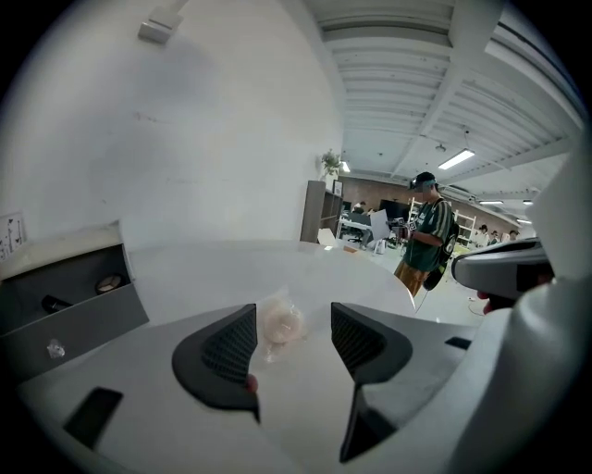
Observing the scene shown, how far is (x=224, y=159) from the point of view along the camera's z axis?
0.383 meters

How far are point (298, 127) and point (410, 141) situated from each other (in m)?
3.029

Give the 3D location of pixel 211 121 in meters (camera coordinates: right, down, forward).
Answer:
(-0.239, -0.336, 0.297)

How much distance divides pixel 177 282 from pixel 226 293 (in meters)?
0.091

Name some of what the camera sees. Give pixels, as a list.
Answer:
- clear wrapper (280,324)
- green striped shirt (428,229)
- grey open box (65,295)

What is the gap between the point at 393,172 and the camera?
3.563 m

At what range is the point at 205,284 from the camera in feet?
0.666

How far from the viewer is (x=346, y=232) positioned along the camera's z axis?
407.7cm

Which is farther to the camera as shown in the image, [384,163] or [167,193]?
[384,163]

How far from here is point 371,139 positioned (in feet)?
8.100

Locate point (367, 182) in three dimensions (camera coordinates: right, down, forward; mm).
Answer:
(2325, -1781, 3994)

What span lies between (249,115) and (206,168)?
26.0 cm

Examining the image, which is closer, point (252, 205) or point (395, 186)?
point (252, 205)

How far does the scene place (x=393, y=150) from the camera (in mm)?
2584

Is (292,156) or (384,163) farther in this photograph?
(384,163)

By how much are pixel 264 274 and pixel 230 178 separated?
1.157ft

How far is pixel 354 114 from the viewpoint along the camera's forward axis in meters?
1.843

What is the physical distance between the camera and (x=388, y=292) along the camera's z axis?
0.242 meters
